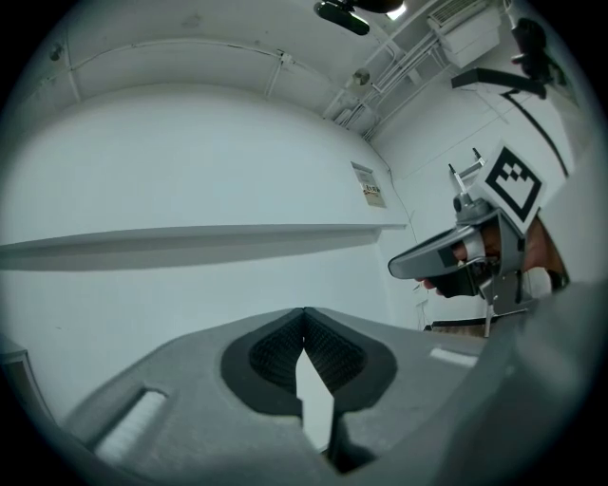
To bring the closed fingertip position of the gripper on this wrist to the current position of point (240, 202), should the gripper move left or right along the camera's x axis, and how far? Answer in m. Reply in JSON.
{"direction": "left", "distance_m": 0.326}

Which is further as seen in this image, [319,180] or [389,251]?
[389,251]

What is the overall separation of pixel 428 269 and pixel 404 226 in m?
1.831

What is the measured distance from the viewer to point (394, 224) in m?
1.388

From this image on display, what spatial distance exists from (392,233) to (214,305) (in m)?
1.678

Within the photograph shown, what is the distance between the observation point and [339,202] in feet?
3.365

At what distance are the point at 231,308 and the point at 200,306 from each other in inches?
6.02

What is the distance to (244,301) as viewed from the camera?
27.14 inches

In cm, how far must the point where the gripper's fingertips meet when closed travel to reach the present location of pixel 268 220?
65.4

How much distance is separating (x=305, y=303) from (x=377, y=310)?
0.719 metres

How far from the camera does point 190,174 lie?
57.6 centimetres

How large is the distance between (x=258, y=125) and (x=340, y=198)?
0.859m

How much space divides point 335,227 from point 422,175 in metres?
1.475

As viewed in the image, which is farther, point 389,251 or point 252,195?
point 389,251

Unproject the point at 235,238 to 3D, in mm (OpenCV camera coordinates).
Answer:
(-390, -19, 761)

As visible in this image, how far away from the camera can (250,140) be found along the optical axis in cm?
81.6

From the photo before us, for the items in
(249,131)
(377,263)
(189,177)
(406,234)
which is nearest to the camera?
(189,177)

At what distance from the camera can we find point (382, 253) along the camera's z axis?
52.24 inches

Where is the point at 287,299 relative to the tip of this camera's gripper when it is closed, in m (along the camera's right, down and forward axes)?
(-0.107, 0.281, 0.688)

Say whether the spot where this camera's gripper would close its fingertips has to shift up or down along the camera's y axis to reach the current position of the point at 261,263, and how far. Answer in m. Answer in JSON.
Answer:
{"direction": "down", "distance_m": 0.068}

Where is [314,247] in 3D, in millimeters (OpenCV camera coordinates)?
(73, 36, 998)

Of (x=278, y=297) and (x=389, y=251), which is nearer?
(x=278, y=297)

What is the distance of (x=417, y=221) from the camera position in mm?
1487

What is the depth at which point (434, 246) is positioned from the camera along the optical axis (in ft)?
0.352

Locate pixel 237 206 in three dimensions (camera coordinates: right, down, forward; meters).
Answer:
(-0.326, -0.176, 0.657)

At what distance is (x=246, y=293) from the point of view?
0.705 meters

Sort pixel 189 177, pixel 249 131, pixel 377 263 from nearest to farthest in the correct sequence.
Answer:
1. pixel 189 177
2. pixel 249 131
3. pixel 377 263
